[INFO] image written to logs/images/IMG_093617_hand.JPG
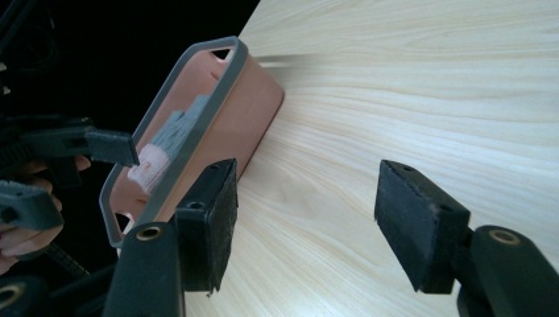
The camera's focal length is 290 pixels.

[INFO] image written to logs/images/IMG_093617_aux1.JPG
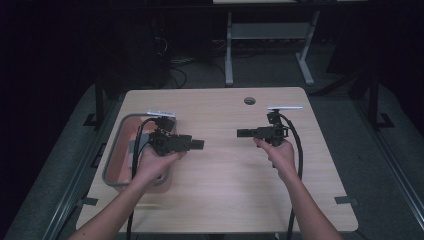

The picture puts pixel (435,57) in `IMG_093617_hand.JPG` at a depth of two hundred forty-two millimetres.
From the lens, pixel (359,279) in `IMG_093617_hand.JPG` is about two hundred five millimetres away.
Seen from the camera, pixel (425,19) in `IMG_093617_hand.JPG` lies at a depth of two hundred sixty-eight millimetres.
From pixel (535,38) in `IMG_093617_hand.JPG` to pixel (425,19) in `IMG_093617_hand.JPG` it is ninety-six millimetres.
